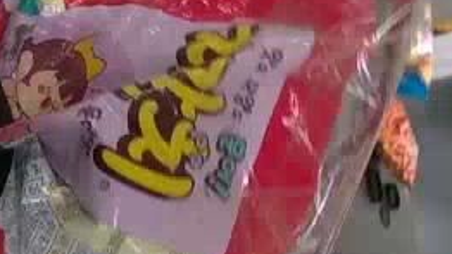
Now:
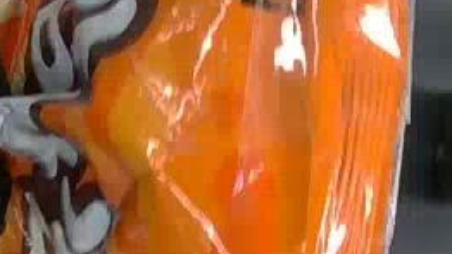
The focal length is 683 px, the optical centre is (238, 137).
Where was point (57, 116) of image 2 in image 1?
moved
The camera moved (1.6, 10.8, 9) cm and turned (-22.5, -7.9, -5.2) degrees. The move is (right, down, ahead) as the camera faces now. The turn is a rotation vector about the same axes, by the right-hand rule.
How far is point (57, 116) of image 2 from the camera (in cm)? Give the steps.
Same point in image 1: it moved, so can't triangulate
Depth by eye ≈ 14.3 cm
